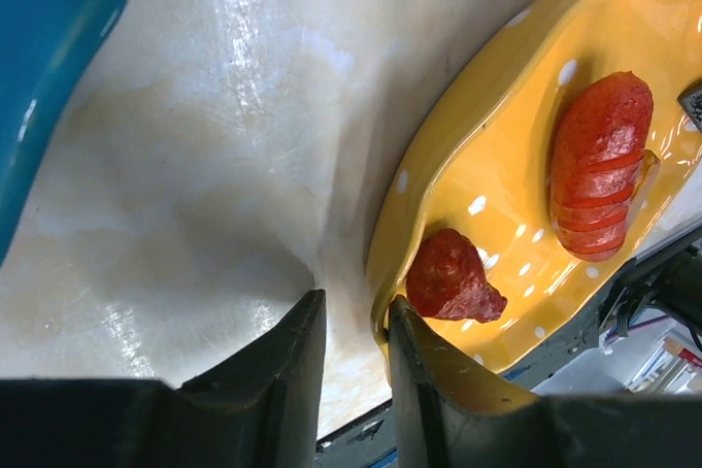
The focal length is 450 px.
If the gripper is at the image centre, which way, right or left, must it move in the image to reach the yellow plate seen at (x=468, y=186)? right
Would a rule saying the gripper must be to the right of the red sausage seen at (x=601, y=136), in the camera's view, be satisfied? no
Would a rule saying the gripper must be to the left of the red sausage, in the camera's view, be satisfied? yes
